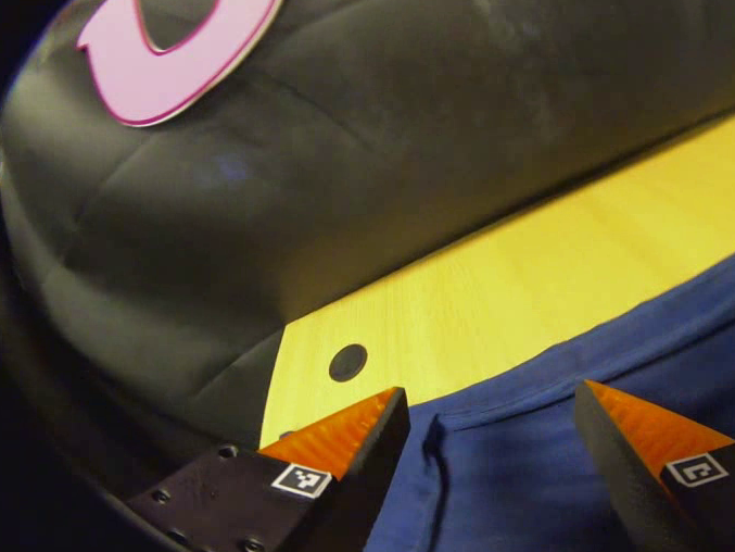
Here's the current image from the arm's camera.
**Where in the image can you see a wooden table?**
554,261

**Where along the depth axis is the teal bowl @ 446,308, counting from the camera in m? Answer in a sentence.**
I can't answer that: there isn't a teal bowl in the photo.

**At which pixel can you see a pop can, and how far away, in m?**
No pop can in view, so I can't say.

